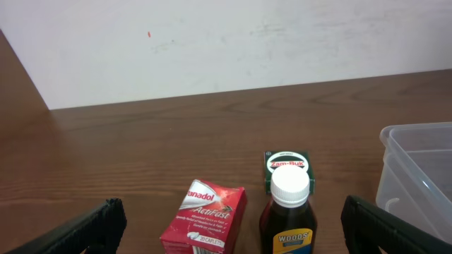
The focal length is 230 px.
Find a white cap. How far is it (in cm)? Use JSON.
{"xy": [289, 186], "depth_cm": 17.5}
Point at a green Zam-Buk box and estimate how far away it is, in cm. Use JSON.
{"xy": [277, 159], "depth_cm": 32.8}
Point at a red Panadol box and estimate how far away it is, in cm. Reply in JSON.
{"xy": [201, 232], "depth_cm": 23.5}
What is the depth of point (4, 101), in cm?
55.3
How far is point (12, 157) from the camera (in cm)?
47.1
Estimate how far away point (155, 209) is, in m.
0.313
